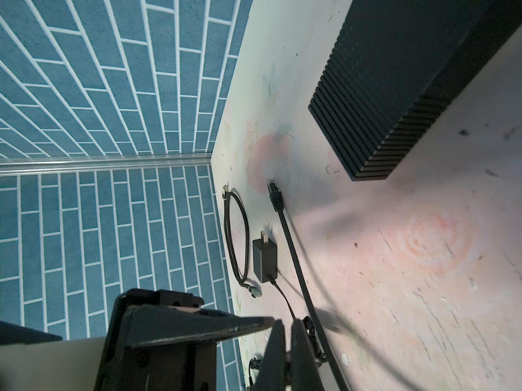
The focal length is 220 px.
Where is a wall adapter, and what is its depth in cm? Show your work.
Position in the image: (264, 247)
Edge pixels: (264, 232), (265, 281)
Size in pixels = √((265 - 264)² + (281 - 232)²) = 49 px
Real size ≈ 6.8 cm
Distance = focal length · real size / size in pixels = 220 · 6.8 / 49 = 30.5 cm
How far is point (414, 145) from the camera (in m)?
0.120
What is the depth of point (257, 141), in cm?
33.3
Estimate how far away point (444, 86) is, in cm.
8.9
